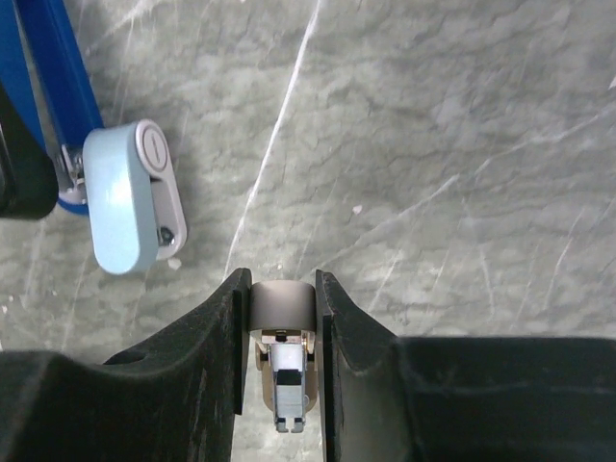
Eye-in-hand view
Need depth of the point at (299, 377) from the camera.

7.4 inches

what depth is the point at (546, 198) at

7.3 inches

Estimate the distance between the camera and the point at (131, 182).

6.7 inches

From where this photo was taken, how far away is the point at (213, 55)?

7.5 inches

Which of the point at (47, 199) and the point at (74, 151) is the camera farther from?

the point at (74, 151)

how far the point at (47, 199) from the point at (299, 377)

5.1 inches

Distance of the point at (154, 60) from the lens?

7.6 inches

